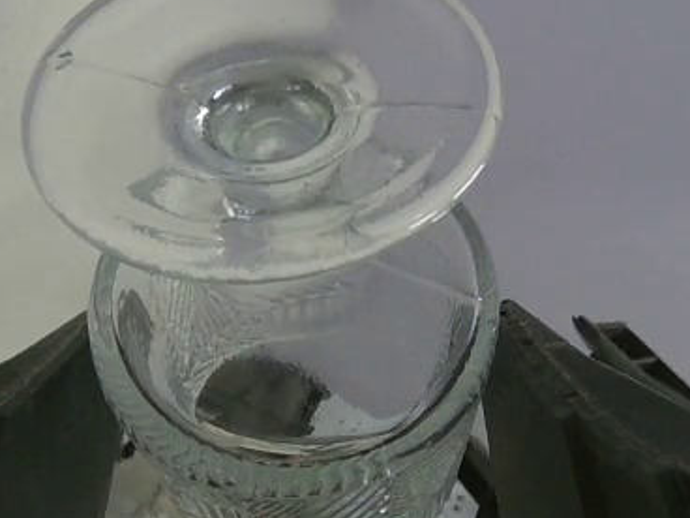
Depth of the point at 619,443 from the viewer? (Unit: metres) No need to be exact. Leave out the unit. 0.08
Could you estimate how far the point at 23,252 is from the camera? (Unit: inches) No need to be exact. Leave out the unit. 12
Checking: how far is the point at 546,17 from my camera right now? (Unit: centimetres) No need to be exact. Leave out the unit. 82
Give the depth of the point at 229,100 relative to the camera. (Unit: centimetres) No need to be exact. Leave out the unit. 11
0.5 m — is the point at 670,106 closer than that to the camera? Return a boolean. false
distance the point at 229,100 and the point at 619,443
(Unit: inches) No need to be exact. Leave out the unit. 3
